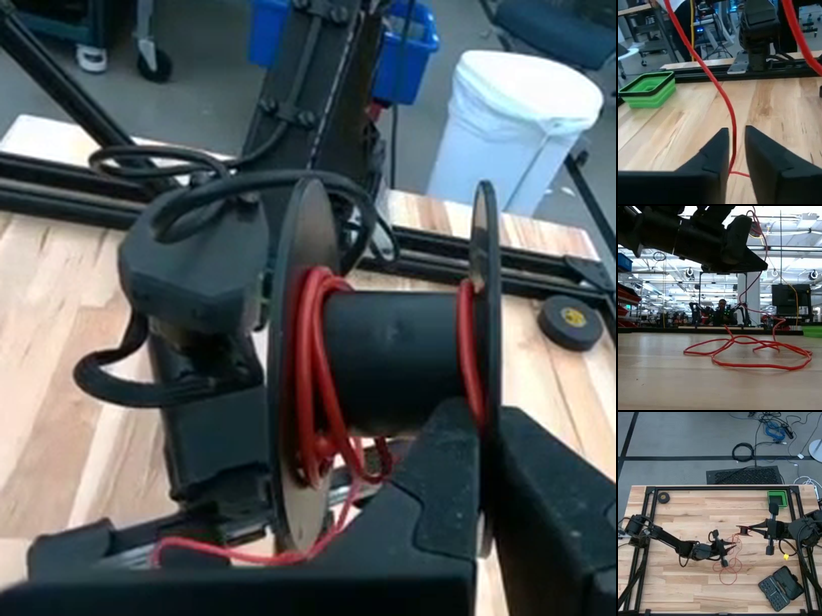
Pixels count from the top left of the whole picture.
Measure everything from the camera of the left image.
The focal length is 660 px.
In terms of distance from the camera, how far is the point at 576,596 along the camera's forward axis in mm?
58

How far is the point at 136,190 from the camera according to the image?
745 mm

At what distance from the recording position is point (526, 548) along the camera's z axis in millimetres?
74

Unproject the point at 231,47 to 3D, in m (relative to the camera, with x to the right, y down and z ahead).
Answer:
(-0.307, -1.096, 2.860)

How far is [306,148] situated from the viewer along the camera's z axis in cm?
39.2

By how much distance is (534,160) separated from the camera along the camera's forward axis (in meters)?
1.811

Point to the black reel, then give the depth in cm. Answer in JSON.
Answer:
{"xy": [382, 358], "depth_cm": 12.4}

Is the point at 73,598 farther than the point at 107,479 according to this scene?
No

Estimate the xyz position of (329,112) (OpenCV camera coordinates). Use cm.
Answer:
(1.5, -11.5, 38.9)

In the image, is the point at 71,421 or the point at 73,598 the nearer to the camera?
the point at 73,598

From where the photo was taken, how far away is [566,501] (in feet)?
0.220

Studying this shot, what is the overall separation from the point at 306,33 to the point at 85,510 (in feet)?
1.169

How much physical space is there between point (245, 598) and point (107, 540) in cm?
29.2

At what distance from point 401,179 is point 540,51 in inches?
35.24

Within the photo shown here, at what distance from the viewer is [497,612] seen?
479 millimetres

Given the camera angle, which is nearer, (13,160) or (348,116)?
(348,116)

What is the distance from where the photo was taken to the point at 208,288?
29.1 cm

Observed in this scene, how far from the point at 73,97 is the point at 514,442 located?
62.6 cm
